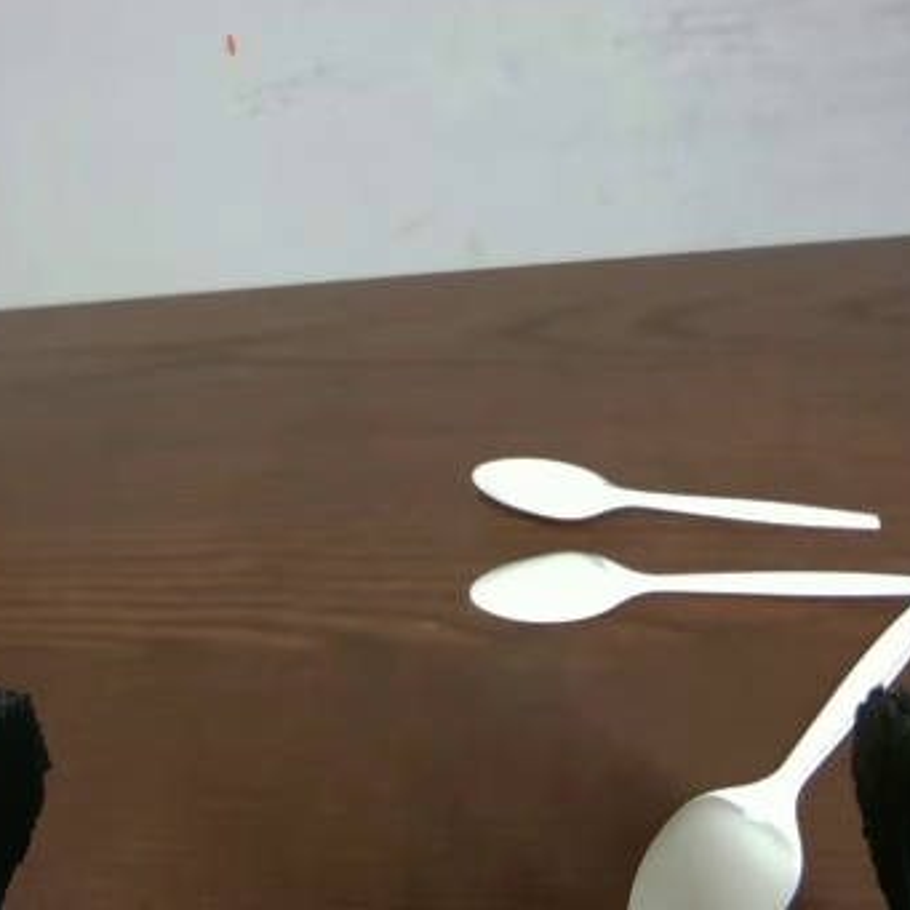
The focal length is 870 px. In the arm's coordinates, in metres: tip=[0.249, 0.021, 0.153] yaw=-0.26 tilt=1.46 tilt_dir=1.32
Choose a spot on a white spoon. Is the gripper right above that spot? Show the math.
White spoon: pixel (727, 860)
Spot straight below the gripper: below the image
Gap right in the image ≈ 0.065 m
Gap up in the image ≈ 0.076 m
Image right, in the arm's axes = (cos(yaw), sin(yaw)) = (cos(-0.26), sin(-0.26)) = (0.966, -0.257)
Image up, in the arm's axes = (-sin(yaw), cos(yaw)) = (0.257, 0.966)
Move = gap right × image right + gap up × image up = 0.065 × (0.966, -0.257) + 0.076 × (0.257, 0.966) = (0.082, 0.057) m
Goal = tip + move = (0.249, 0.021) + (0.082, 0.057) = (0.331, 0.078) m
Length of the move = √(0.082² + 0.057²) = 0.100 m
Lined up (within 0.02 m)? 0.100 ≥ 0.02, so no
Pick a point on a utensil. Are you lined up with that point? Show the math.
Utensil: pixel (559, 588)
Spot straight below the gripper: below the image
Gap right in the image ≈ 0.030 m
Gap up in the image ≈ 0.193 m
Image right, in the arm's axes = (cos(yaw), sin(yaw)) = (cos(-0.26), sin(-0.26)) = (0.966, -0.257)
Image up, in the arm's axes = (-sin(yaw), cos(yaw)) = (0.257, 0.966)
Move = gap right × image right + gap up × image up = 0.030 × (0.966, -0.257) + 0.193 × (0.257, 0.966) = (0.079, 0.179) m
Goal = tip + move = (0.249, 0.021) + (0.079, 0.179) = (0.328, 0.200) m
Length of the move = √(0.079² + 0.179²) = 0.196 m
Lined up (within 0.02 m)? 0.196 ≥ 0.02, so no
